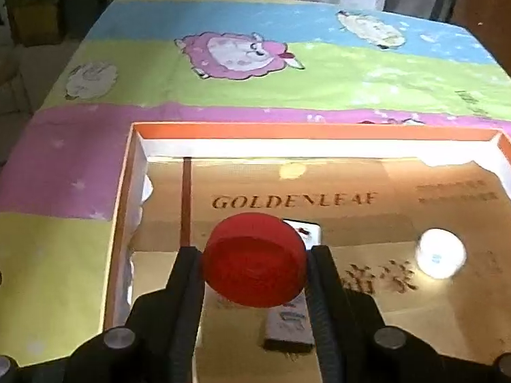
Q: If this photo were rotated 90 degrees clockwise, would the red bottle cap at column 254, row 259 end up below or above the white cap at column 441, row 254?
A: Above.
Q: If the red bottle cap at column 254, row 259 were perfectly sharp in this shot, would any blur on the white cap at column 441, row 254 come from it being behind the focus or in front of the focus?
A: Behind the focus.
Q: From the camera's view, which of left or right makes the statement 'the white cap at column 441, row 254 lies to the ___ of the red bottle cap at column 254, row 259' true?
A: Right.
